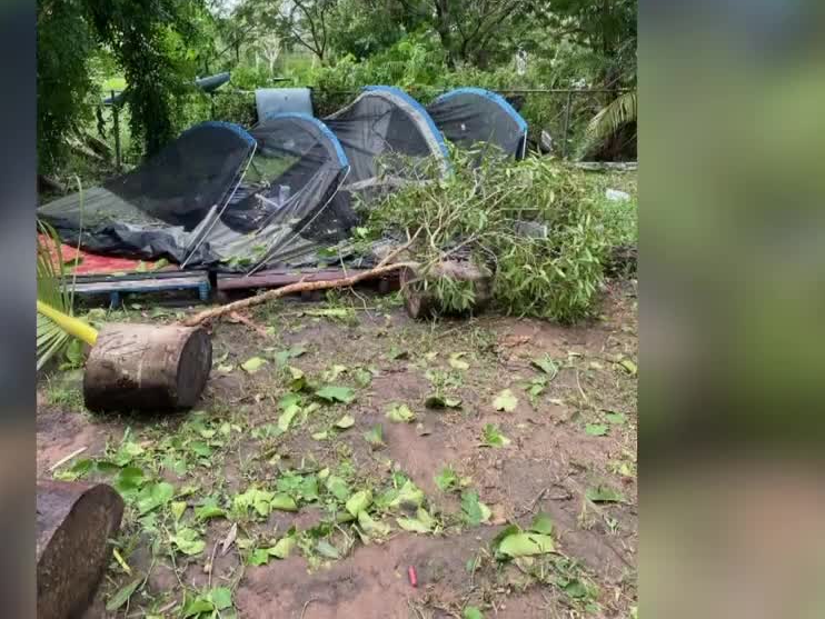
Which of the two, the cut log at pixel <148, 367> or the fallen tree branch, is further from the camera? The fallen tree branch.
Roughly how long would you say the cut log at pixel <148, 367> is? 0.53 m.
